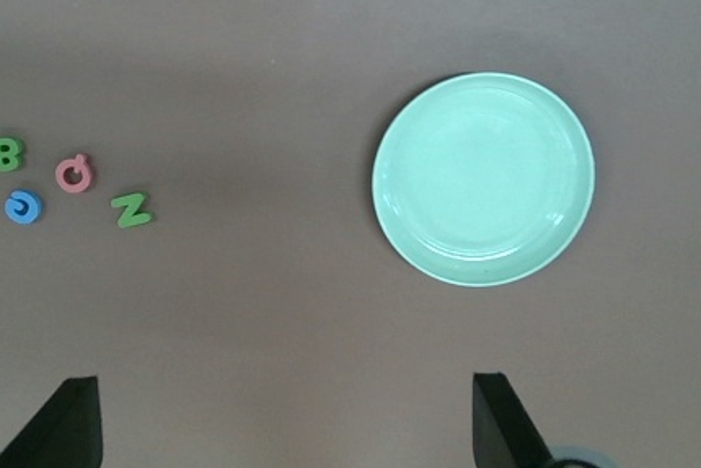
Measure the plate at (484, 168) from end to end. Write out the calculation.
True span ≈ 19.8 cm
Endpoints: (372, 180), (594, 180)
Span in pixels = 594 - 372 = 222 px
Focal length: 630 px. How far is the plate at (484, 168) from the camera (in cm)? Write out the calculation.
Depth = focal length · true span / span in pixels = 630 · 19.8 / 222 = 56.2 cm
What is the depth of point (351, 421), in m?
0.641
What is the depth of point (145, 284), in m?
0.615
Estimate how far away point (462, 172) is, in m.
0.583
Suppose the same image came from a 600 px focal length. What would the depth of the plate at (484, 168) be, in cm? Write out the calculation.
Depth = focal length · true span / span in pixels = 600 · 19.8 / 222 = 53.5 cm
